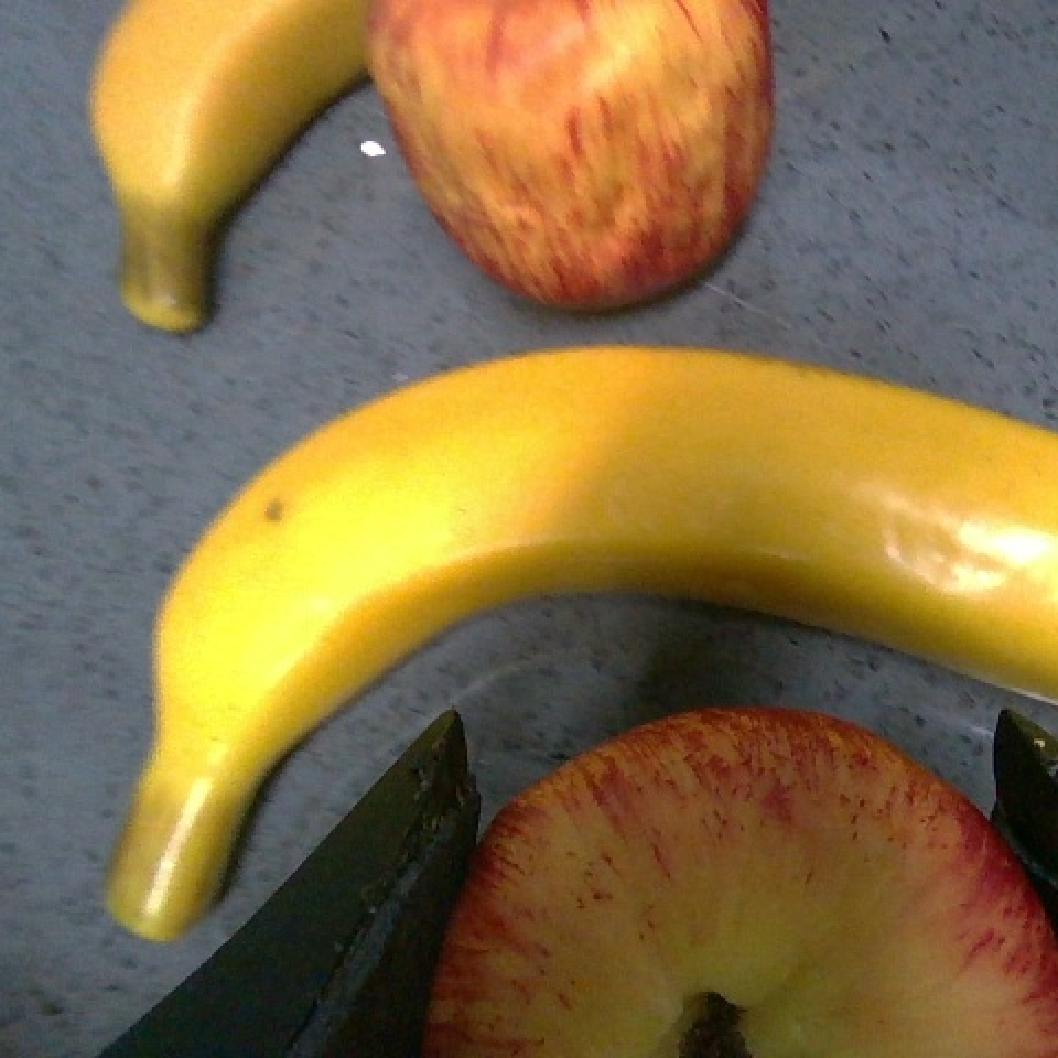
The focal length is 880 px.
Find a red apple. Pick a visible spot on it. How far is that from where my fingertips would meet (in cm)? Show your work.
Where the fingertips would meet: at (711, 728), depth ≈ 10.2 cm
Red apple: at (759, 929), depth ≈ 7.4 cm
Ahead = object depth - fingertip depth = 7.4 - 10.2 = -2.8 cm
Right of the fingertips ≈ 0.2 cm
Down from the fingertips ≈ 1.1 cm
Total distance = √(ahead² + right² + down²) = √((-2.8)² + 0.2² + 1.1²) = 3.0 cm
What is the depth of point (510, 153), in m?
0.132
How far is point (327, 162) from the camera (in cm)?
20.9
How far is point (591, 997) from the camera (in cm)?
7.3
